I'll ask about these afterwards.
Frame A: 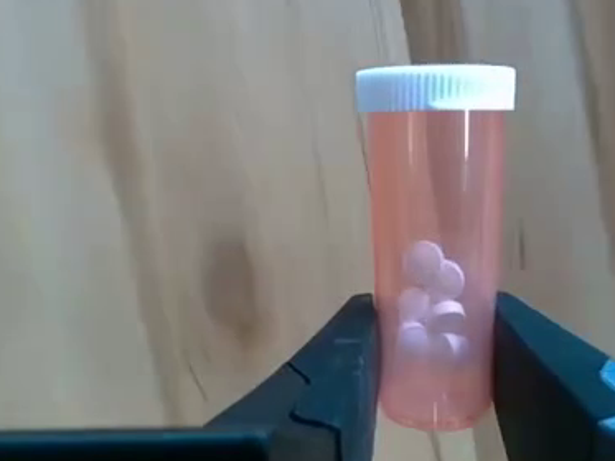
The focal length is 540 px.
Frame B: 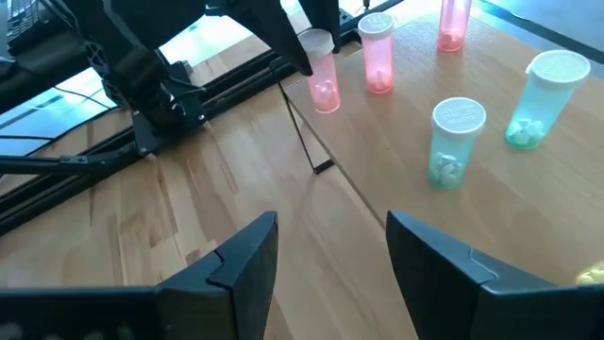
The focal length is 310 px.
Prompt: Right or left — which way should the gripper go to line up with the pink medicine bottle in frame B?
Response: Right.

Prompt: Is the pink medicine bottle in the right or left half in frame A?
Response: Right.

